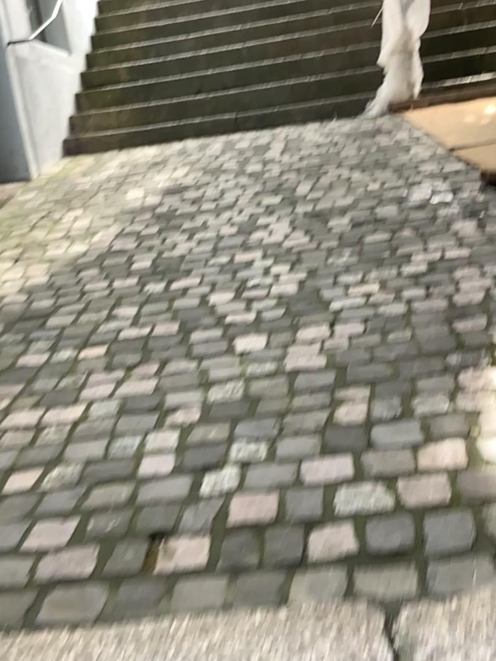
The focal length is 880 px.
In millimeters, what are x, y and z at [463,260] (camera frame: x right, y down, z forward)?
(652, -211, 2654)

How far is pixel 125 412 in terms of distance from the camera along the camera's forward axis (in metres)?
2.05

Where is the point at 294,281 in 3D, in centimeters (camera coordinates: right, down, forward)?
(15, -15, 276)

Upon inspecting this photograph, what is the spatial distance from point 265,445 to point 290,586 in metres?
0.46

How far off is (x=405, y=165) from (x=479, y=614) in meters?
3.03

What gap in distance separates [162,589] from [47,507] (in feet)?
1.37

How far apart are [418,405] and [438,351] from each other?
0.29 m

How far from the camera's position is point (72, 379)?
2302 millimetres

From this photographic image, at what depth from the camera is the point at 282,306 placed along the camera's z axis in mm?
2567

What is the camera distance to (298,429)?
5.92 feet

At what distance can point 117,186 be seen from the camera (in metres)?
4.76

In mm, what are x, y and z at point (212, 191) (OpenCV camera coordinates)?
(-172, -675, 4282)

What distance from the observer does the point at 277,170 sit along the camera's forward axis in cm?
441

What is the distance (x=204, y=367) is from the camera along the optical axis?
2.22 m

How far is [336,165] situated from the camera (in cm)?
423

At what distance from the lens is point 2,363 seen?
2.50 meters
